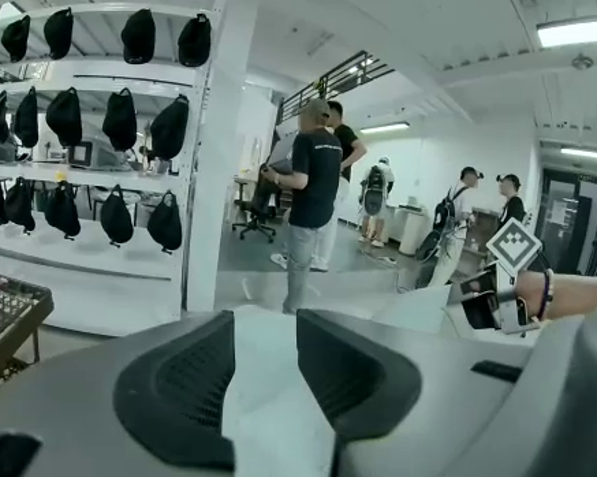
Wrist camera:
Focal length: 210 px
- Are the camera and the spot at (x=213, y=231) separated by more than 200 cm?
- no
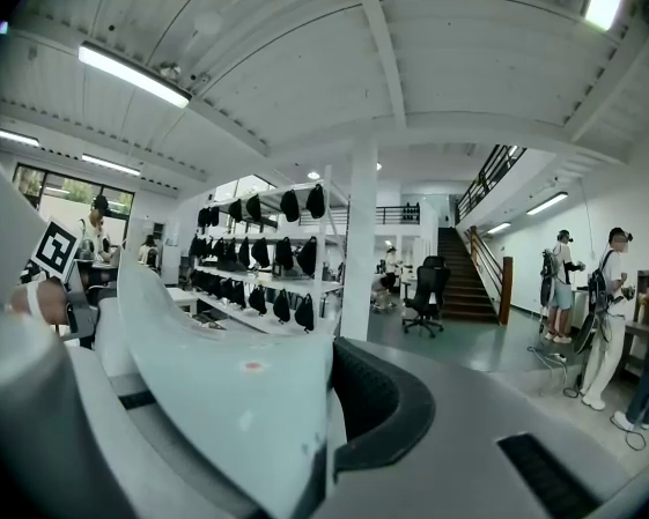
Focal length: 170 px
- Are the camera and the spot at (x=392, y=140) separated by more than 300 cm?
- no
